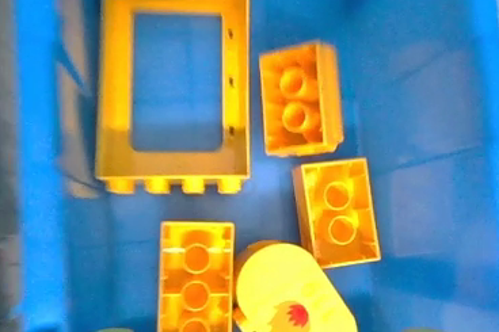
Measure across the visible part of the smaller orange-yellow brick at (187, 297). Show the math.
Actual size ≈ 3.1 cm
Opposite edges: (159, 297), (231, 299)
Size in the image = √((231 − 159)² + (299 − 297)²) = 72 px
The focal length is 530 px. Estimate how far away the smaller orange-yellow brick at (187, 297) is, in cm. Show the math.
Depth = focal length × actual size ÷ size in the image = 530 × 3.1 ÷ 72 = 22.8 cm
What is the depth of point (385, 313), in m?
0.248
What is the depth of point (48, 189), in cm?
14.4
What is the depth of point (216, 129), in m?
0.260
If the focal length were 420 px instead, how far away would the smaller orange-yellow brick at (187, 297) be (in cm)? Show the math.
Depth = focal length × actual size ÷ size in the image = 420 × 3.1 ÷ 72 = 18.1 cm
